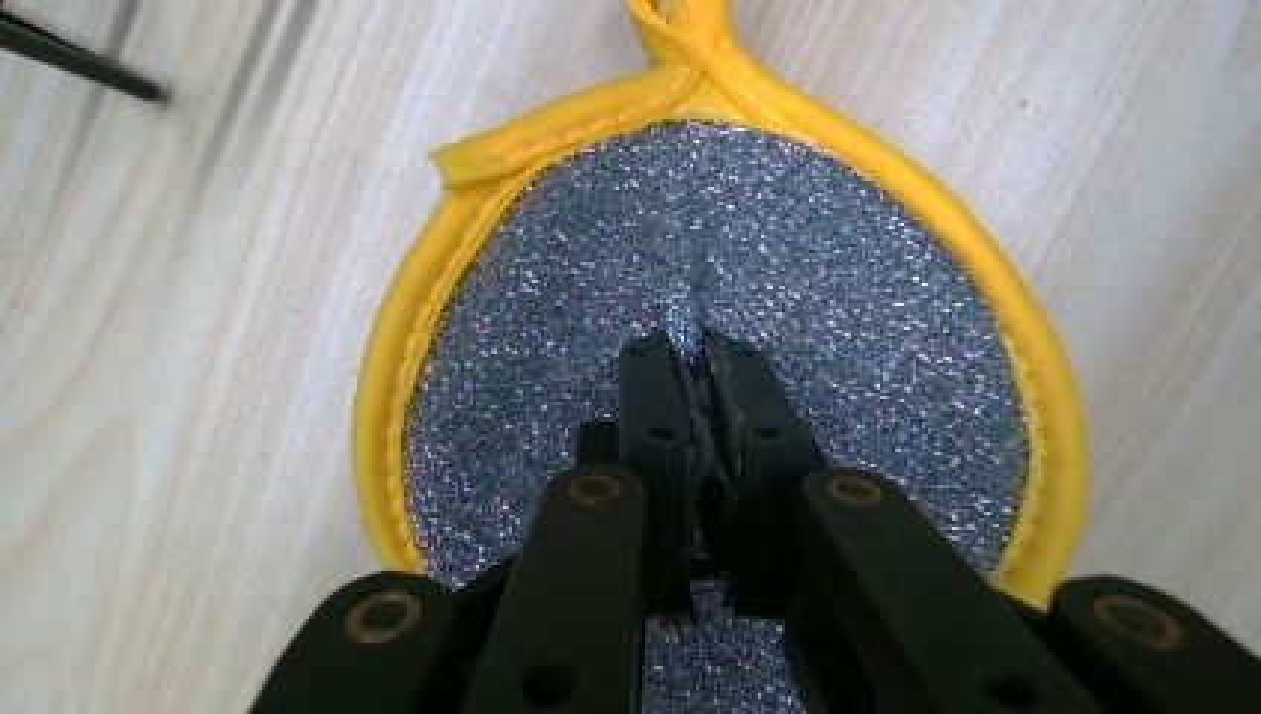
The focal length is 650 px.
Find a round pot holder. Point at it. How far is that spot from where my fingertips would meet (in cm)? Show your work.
Where the fingertips would meet: pixel (685, 400), depth ≈ 11.4 cm
Round pot holder: pixel (679, 203), depth ≈ 9.8 cm
Ahead = object depth − fingertip depth = 9.8 − 11.4 = -1.6 cm
Right of the fingertips ≈ -0.2 cm
Down from the fingertips ≈ -3.1 cm
Straight-line distance = √(ahead² + right² + down²) = √((-1.6)² + (-0.2)² + (-3.1)²) = 3.5 cm
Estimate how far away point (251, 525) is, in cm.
13.9
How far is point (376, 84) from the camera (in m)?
0.131
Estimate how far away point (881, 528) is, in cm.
6.6
